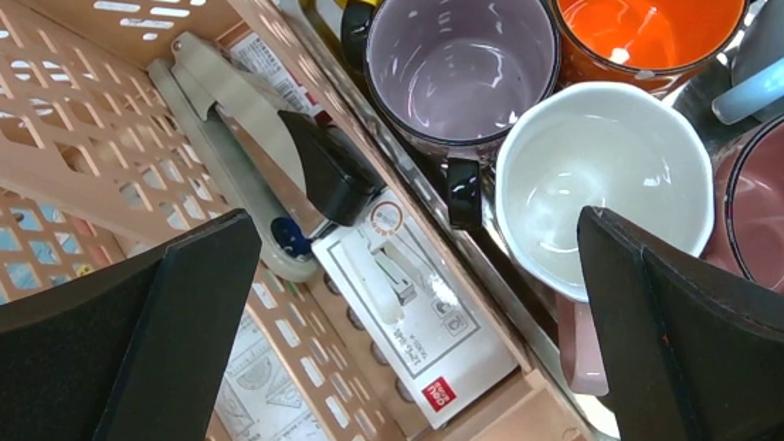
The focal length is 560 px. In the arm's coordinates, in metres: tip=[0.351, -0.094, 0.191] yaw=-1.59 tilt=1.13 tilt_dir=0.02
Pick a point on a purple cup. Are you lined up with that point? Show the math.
Purple cup: pixel (461, 51)
Spot straight below the gripper: (445, 248)
Gap right in the picture ≈ 0.005 m
Gap up in the picture ≈ 0.119 m
Picture right, in the arm's axes = (cos(yaw), sin(yaw)) = (cos(-1.59), sin(-1.59)) = (-0.019, -1.000)
Picture up, in the arm's axes = (-sin(yaw), cos(yaw)) = (1.000, -0.019)
Move = gap right × picture right + gap up × picture up = 0.005 × (-0.019, -1.000) + 0.119 × (1.000, -0.019) = (0.119, -0.007) m
Goal = tip + move = (0.351, -0.094) + (0.119, -0.007) = (0.470, -0.101) m
Distance to move = √(0.119² + (-0.007)²) = 0.119 m
Lined up (within 0.02 m)? 0.119 ≥ 0.02, so no
